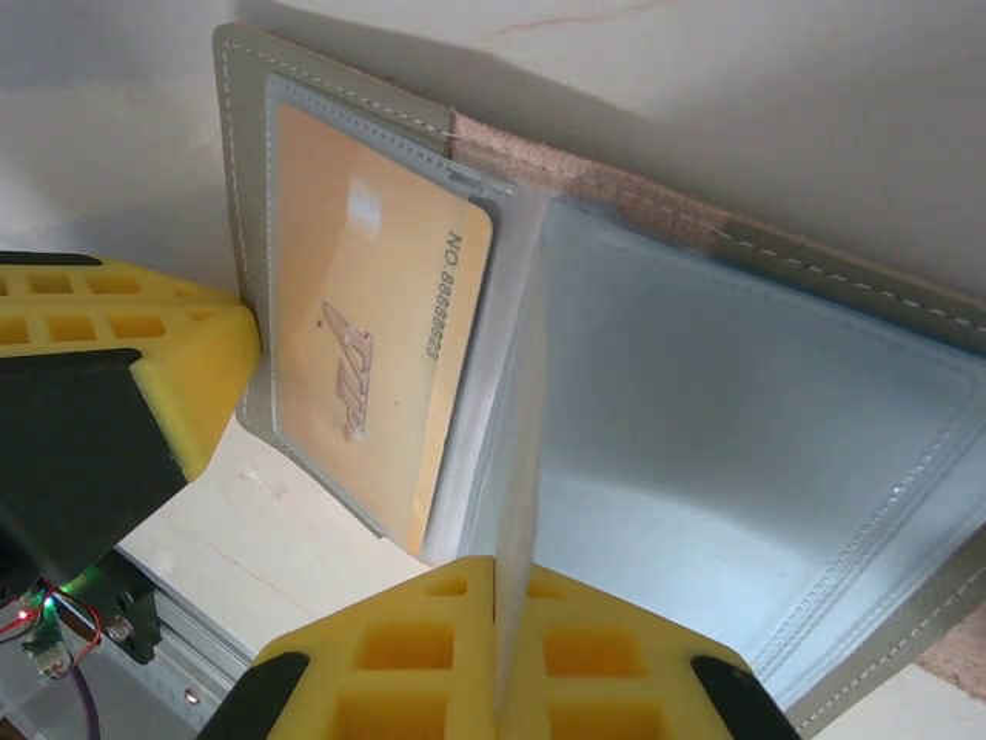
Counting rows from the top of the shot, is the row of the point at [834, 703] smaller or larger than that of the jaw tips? Larger
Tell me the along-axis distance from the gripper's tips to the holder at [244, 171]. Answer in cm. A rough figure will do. About 7 centimeters
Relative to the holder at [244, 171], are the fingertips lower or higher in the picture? Lower
